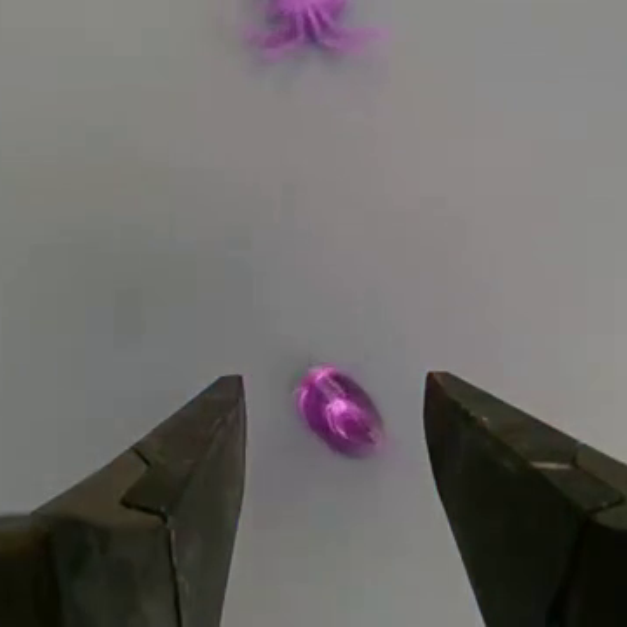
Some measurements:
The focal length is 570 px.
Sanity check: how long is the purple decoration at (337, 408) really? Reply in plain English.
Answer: The longest measurement of the purple decoration at (337, 408) is around 2.4 cm.
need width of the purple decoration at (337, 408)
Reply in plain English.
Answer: The span of the purple decoration at (337, 408) from edge to edge is 1.4 cm.
